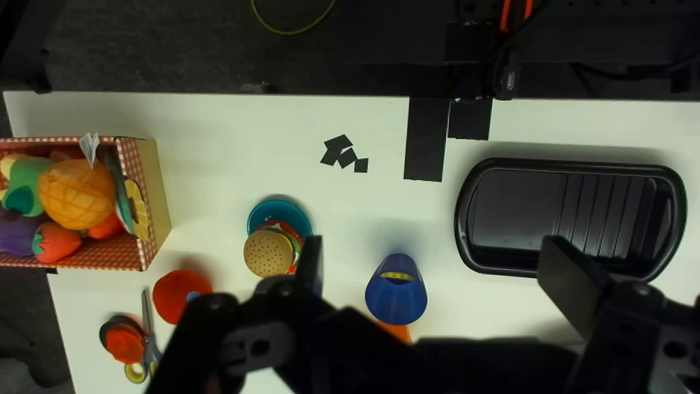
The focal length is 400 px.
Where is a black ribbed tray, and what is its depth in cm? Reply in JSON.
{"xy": [514, 211], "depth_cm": 52.3}
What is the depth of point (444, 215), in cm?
54.7
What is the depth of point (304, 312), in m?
0.104
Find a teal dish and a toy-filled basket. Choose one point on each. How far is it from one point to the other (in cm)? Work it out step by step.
Teal dish: pixel (281, 211), depth ≈ 58.0 cm
Toy-filled basket: pixel (156, 191), depth ≈ 58.8 cm
Gap across the image ≈ 18.7 cm
Depth gap = 58.8 − 58.0 = 0.8 cm
Straight-line distance = √(gap across the image² + depth gap²) = √(18.7² + 0.8²) = 18.7 cm
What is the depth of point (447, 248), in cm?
55.9
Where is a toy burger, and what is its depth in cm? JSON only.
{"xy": [268, 254], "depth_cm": 54.1}
